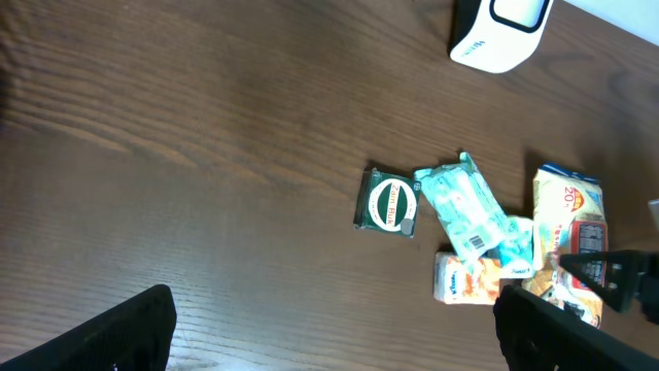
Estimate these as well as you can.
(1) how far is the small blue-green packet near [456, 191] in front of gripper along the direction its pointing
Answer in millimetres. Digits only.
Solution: 264
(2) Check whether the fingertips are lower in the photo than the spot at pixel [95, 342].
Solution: no
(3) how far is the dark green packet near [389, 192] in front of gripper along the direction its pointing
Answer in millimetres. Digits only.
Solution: 248
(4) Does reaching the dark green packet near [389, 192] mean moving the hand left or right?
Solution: right
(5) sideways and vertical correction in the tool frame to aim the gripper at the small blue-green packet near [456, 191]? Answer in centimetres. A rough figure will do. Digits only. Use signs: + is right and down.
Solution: 14, 10
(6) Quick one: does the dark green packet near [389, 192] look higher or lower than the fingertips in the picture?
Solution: higher
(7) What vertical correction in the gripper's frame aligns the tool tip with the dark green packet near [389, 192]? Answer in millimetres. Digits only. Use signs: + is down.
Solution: 91
